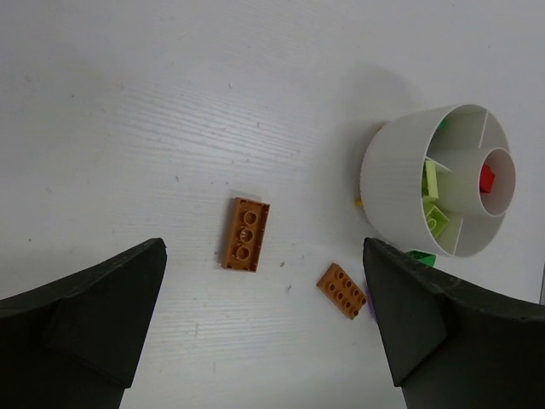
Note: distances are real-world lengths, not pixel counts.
A straight line from the spot at 352,275 to the spot at 164,362 would be 8.3 inches long.
A straight line from the spot at 43,146 to the spot at 120,119 would be 2.2 inches long.
A straight line from the spot at 283,145 to the spot at 333,71 would be 3.9 inches long.
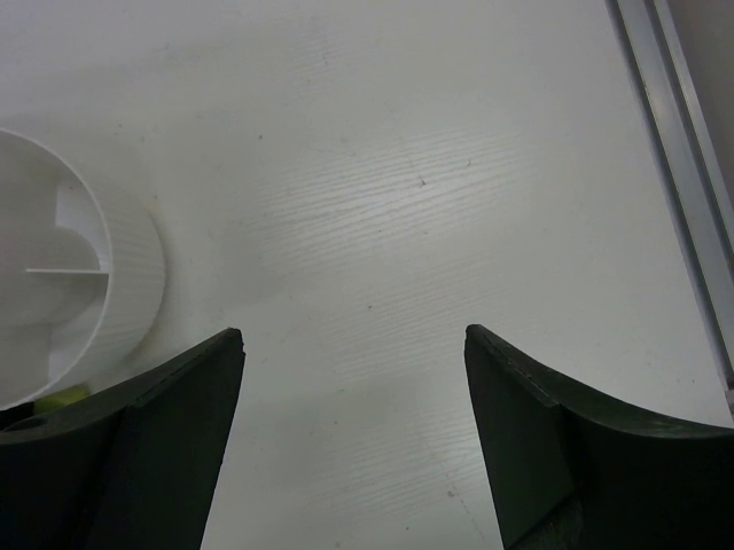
A straight line from the spot at 717,215 to the spot at 668,295 would be 3.1 inches long.
A straight line from the spot at 307,456 to the spot at 147,406 would be 10.2 inches long.
A straight line from the spot at 213,135 to the spot at 193,308 would be 5.0 inches long.
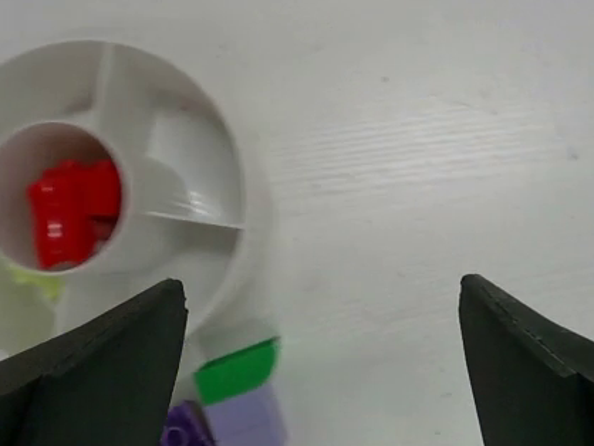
A straight line from the spot at 46,186 to the spot at 198,263 would be 4.3 inches long.
A straight line from the spot at 425,306 to the spot at 527,235 would be 2.9 inches long.
A straight line from the spot at 46,75 to the spot at 256,338 would be 7.1 inches long.
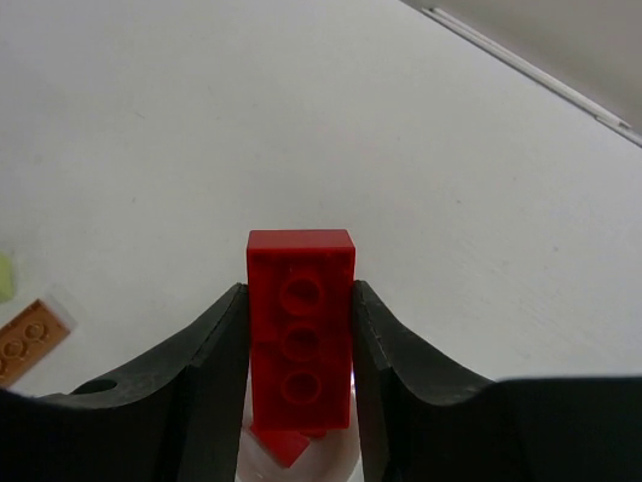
A straight line from the spot at 531,322 to the spot at 249,282 would be 11.2 inches long.
A straight line from the spot at 516,47 to the spot at 422,246 would be 10.0 inches long.
A straight line from the spot at 472,92 to the spot at 545,153 would be 3.4 inches long.
